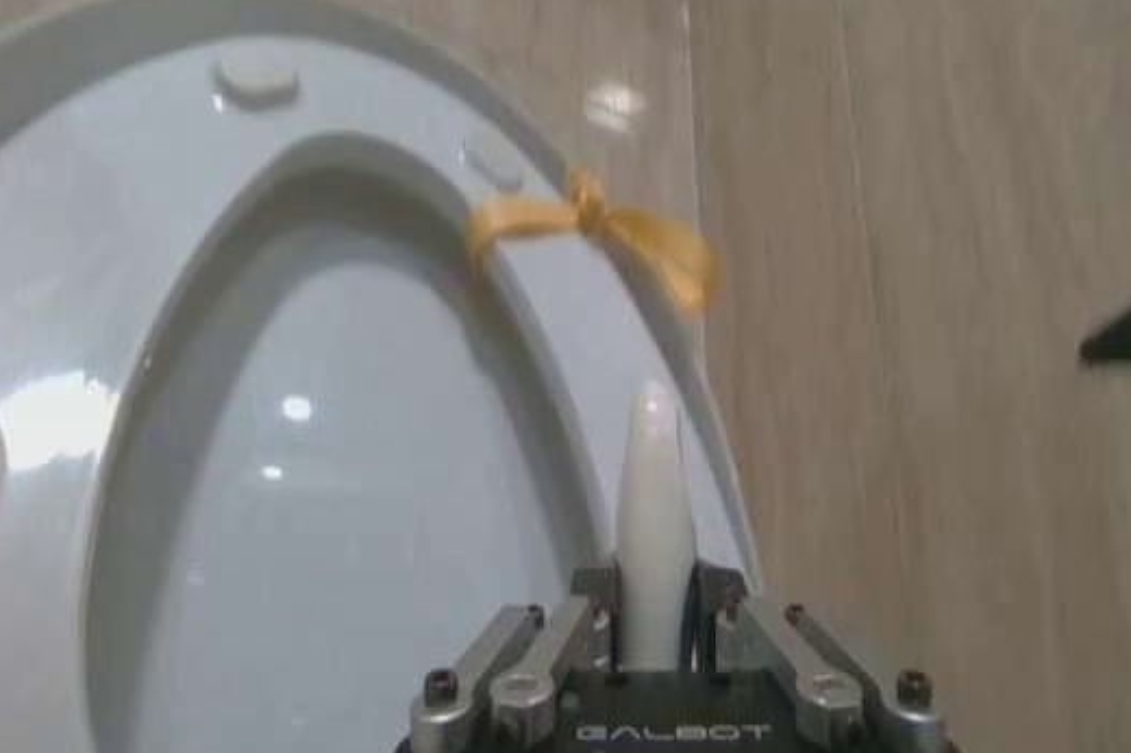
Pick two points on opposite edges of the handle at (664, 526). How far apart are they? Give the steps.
Real size: about 2.1 cm
Edge pixels: (616, 526), (694, 526)
Apparent size = 694 - 616 = 78 px
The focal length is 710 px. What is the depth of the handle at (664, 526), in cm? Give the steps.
Distance from the camera = focal length * real size / apparent size = 710 * 2.1 / 78 = 19.1 cm
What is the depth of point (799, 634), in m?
0.15
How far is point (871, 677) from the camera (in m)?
0.13
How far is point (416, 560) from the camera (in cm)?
34.7
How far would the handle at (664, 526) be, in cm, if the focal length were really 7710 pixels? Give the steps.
Distance from the camera = focal length * real size / apparent size = 7710 * 2.1 / 78 = 207.6 cm
